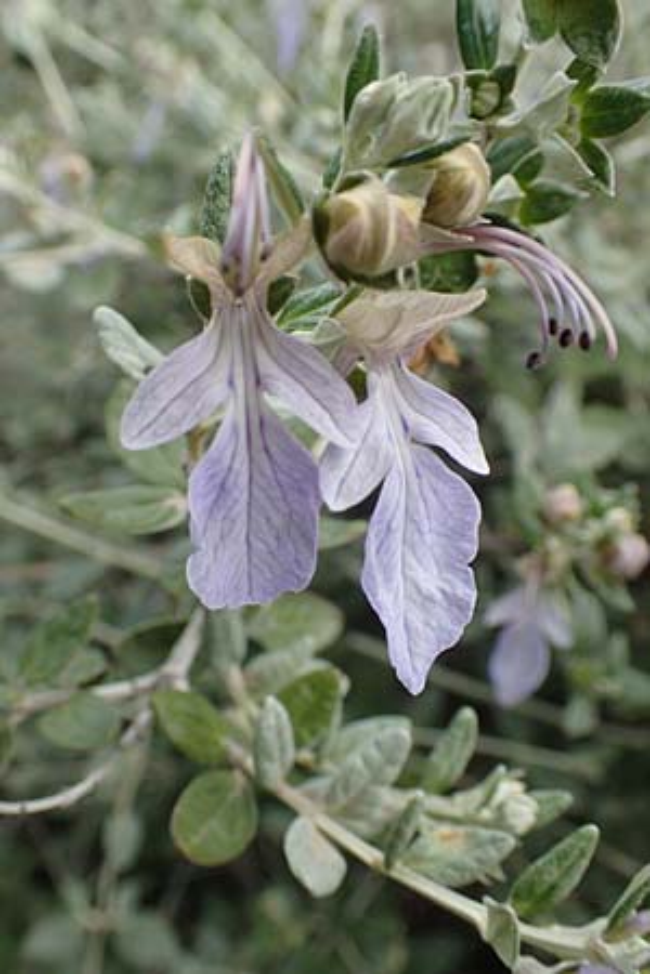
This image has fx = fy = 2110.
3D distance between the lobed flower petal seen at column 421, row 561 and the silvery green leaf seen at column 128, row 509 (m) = 0.05
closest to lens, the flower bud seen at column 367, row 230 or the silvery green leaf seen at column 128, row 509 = flower bud
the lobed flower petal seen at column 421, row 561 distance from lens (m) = 0.13
